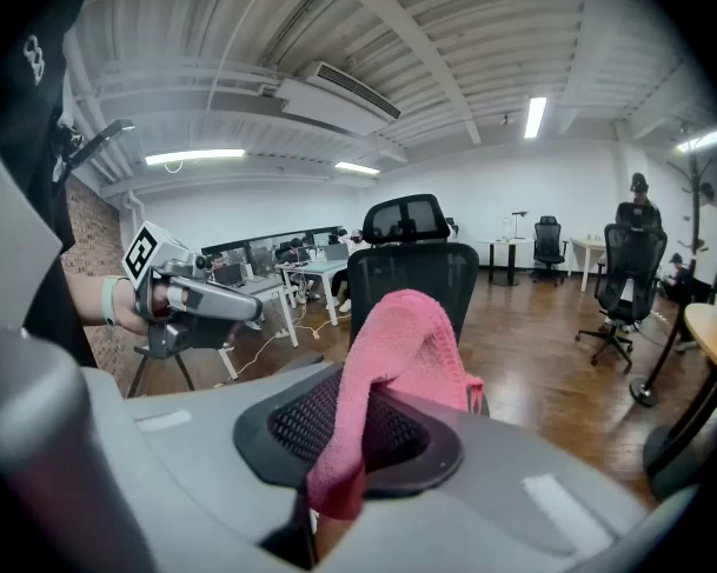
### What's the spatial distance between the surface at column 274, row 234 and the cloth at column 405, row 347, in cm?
406 centimetres

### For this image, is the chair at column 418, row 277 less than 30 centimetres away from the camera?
no

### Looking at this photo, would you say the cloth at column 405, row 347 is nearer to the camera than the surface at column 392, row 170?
yes

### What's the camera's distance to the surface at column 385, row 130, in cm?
261 centimetres

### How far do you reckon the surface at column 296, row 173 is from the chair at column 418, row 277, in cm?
359 centimetres

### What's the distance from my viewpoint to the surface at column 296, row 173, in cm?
303 centimetres

